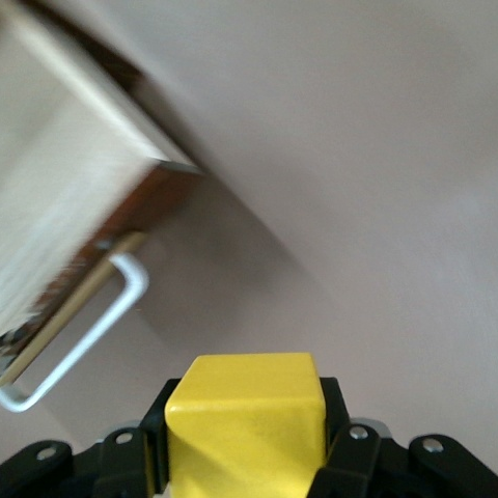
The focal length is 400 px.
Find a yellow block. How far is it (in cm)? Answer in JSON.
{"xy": [245, 414], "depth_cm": 12.0}
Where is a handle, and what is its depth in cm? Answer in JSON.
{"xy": [9, 396], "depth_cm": 33.6}
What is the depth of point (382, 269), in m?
0.405
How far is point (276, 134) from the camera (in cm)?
41.5
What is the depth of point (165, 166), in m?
0.278
